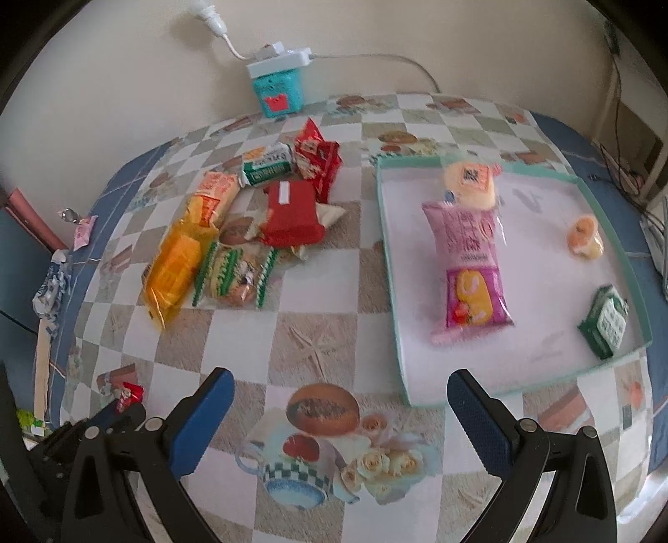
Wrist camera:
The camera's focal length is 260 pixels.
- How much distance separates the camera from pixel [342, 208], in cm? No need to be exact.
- 25 cm.
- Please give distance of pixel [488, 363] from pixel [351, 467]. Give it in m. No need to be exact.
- 0.13 m.
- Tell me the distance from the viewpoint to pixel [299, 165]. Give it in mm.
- 240 mm.
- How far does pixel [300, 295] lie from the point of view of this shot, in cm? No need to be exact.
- 22 cm.
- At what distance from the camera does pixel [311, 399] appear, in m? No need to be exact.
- 0.18 m.
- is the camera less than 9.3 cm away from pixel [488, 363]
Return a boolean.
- False
